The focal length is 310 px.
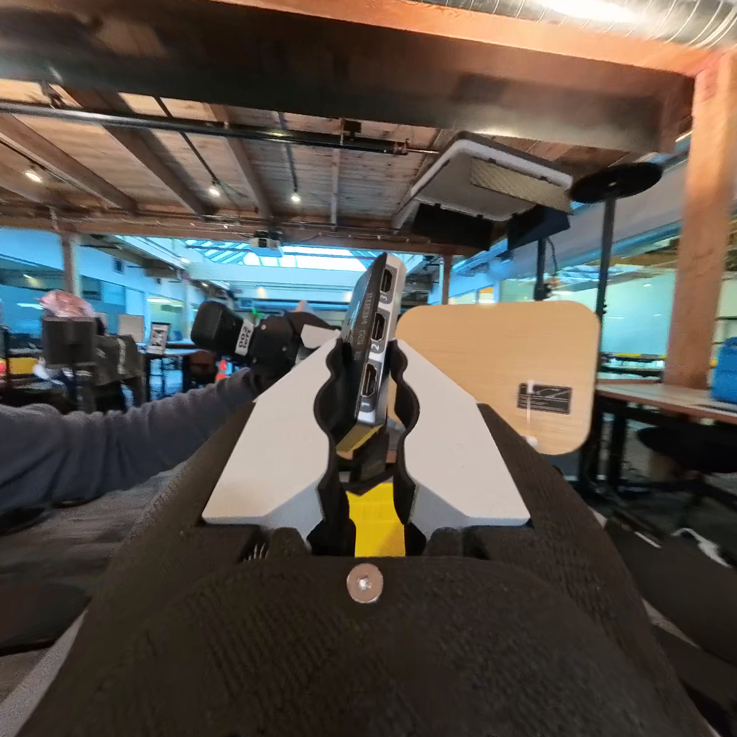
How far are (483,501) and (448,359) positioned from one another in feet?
1.685

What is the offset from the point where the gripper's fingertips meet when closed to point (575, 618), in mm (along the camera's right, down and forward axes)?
(31, 51, -107)

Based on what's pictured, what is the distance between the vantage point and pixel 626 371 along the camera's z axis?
3600 millimetres

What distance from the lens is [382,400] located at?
0.421 ft

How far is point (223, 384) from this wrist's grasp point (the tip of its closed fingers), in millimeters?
322

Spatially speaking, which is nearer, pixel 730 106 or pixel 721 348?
pixel 721 348

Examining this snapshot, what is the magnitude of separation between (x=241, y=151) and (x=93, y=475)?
4.700m

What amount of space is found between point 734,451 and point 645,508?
547 millimetres

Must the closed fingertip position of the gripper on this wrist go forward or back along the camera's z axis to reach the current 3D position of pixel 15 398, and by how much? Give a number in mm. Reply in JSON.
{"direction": "forward", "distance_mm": 1602}

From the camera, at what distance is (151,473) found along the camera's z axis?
41.8 centimetres

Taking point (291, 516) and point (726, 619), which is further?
point (726, 619)

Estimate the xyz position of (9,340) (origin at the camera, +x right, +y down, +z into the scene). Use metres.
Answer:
(-1.985, -0.156, 1.708)

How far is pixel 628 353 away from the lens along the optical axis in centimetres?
405.5

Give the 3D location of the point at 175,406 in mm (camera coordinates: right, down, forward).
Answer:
(-254, 50, 408)

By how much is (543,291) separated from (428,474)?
31.27 inches

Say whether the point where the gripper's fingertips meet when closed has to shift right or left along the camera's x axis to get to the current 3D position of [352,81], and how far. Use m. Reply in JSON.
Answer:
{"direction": "left", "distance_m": 0.100}

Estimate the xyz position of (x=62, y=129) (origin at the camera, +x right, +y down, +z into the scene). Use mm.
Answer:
(-3536, -2764, 3571)

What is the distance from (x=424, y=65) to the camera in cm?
197.7

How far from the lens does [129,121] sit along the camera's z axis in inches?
116.78

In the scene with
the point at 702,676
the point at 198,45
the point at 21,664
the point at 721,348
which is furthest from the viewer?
the point at 198,45

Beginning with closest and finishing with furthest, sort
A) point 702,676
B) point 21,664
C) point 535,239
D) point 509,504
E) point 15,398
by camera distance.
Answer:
point 509,504, point 702,676, point 21,664, point 535,239, point 15,398

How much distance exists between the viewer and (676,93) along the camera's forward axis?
2263 millimetres

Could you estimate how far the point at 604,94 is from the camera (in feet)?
7.145

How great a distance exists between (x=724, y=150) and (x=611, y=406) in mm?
1821

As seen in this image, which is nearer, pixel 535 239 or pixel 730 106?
pixel 535 239

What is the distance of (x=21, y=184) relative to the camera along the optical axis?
4.425 m

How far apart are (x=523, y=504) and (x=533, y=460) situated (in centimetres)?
1.4
